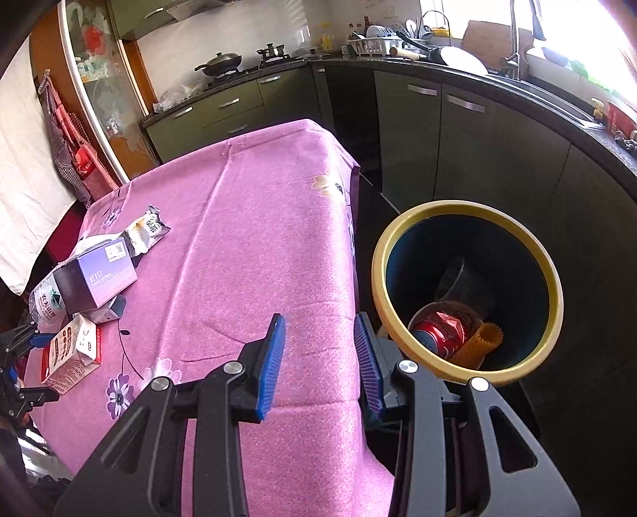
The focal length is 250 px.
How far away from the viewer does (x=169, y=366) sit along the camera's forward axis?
15.8 cm

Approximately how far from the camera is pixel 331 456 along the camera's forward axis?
0.106 metres

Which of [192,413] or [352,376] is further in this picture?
[352,376]

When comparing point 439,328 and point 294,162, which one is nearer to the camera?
point 439,328

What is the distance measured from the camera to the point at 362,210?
1.248 m

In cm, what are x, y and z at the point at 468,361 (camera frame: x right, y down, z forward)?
(20.3, 13.2, 26.2)

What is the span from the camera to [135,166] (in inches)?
44.59

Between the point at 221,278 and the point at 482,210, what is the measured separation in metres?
0.320

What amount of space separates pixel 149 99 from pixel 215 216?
2.127 meters

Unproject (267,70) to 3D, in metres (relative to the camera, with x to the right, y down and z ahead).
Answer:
(-0.331, -1.323, 1.279)

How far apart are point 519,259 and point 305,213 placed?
0.918 ft

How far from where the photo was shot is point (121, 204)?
39.8 cm

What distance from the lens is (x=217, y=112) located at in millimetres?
1389

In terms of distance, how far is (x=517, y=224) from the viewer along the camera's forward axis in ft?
0.770

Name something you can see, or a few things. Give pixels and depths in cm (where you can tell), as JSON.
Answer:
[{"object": "trash bin", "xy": [553, 278]}, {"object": "clear plastic cup", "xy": [458, 278]}, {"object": "red can", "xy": [438, 336], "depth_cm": 27.3}]

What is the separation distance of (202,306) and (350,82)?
1246 millimetres

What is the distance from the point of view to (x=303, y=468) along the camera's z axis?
10.3cm
